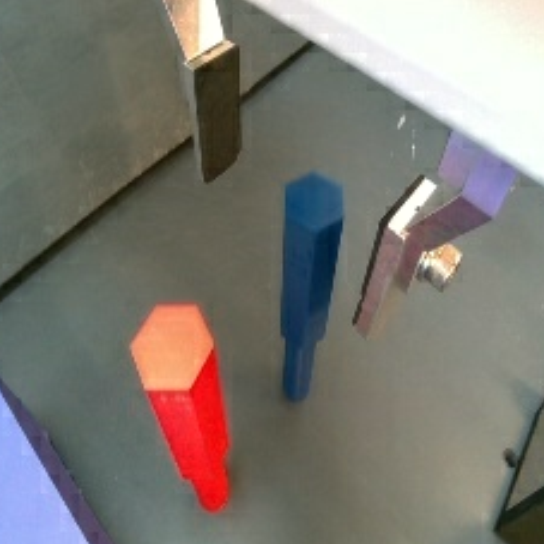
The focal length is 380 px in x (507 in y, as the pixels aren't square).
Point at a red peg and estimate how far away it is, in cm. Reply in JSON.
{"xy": [173, 353], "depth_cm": 9.9}
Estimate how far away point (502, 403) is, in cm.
20.1
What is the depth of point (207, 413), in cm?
11.2
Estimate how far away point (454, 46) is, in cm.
6.4
